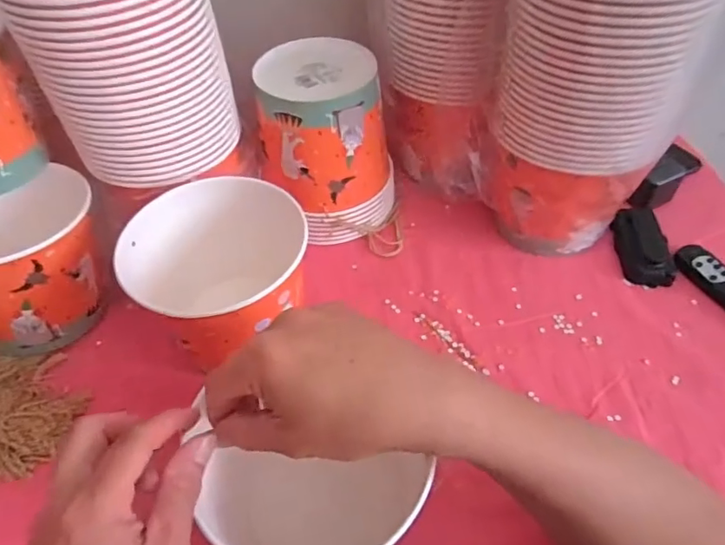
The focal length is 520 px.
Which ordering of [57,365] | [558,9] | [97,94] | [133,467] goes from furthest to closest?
[57,365], [97,94], [558,9], [133,467]

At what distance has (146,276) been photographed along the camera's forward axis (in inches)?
19.32

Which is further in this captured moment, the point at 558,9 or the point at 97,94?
the point at 97,94

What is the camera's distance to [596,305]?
0.562 m

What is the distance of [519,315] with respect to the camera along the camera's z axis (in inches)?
21.86

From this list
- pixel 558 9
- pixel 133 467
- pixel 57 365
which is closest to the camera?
pixel 133 467

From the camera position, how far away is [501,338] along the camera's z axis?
0.539m

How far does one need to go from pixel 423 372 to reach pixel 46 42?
0.416 m

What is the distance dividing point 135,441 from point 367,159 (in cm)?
38.5

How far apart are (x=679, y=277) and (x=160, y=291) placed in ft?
1.799

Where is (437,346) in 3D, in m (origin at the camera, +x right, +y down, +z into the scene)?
(0.077, 0.076, 0.536)

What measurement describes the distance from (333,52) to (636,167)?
32.5cm

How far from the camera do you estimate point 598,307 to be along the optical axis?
1.838 feet

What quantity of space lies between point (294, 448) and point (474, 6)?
423mm

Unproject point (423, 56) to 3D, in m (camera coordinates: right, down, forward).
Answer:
(0.064, -0.227, 0.551)

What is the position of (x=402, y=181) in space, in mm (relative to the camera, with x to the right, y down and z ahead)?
(51, -116, 667)

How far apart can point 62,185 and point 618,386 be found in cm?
60.1

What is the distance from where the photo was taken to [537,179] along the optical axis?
529 millimetres

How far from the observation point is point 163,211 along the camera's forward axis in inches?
19.30

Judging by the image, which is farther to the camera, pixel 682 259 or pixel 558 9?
pixel 682 259

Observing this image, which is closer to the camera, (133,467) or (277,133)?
(133,467)

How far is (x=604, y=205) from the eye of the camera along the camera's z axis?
1.728 feet

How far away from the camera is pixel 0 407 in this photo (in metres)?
0.482
